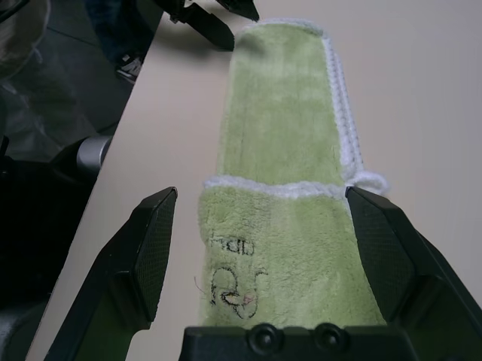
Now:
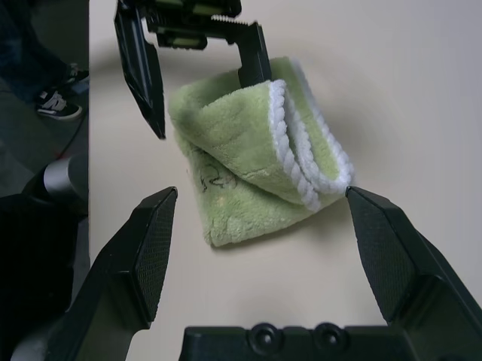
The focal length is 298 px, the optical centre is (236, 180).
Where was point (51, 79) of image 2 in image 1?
[137, 45]
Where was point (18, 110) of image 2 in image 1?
[101, 66]
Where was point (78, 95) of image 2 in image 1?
hidden
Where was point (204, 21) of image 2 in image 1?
moved
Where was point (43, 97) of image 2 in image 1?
[124, 60]
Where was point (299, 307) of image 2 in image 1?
out of view
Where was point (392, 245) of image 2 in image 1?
on the gripper
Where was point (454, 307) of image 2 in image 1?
on the gripper
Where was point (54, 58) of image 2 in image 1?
[145, 26]
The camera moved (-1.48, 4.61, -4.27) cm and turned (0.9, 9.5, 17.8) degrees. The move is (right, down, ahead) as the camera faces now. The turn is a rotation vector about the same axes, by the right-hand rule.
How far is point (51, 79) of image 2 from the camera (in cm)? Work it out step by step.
In image 1: (137, 45)
Lens distortion: small
With the camera's turn undone = (137, 45) rotated by (-0.9, -9.5, -17.8) degrees = (40, 87)
Shift in x = 40 − 51 = -11 px
Pixels from centre = 40 − 236 = -196 px
Depth = (focal length × move right − pixels from centre × move ahead) / shift = (298 × (-1.48) − (-196) × (-4.27)) / (-11) = (-441.04 − 836.92) / (-11) = -1277.96 / (-11) = 116.2 cm
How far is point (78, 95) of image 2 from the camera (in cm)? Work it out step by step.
In image 1: hidden, so can't triangulate
Depth by eye ≈ 126.1 cm
